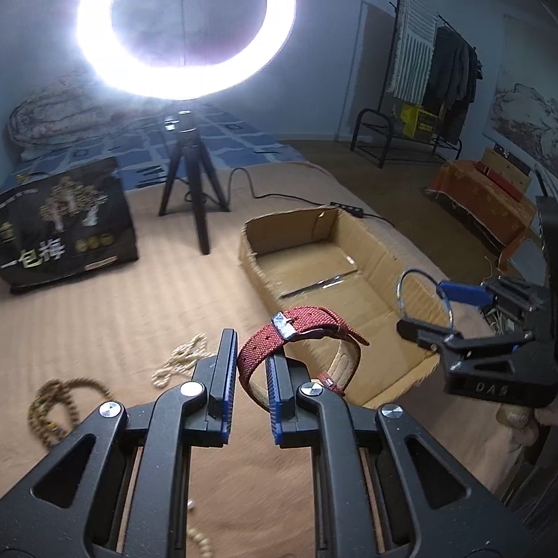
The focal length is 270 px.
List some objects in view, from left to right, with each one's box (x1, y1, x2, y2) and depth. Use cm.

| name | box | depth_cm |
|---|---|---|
| black tripod | [158, 111, 230, 255] | 32.7 |
| cardboard box | [240, 208, 447, 408] | 38.4 |

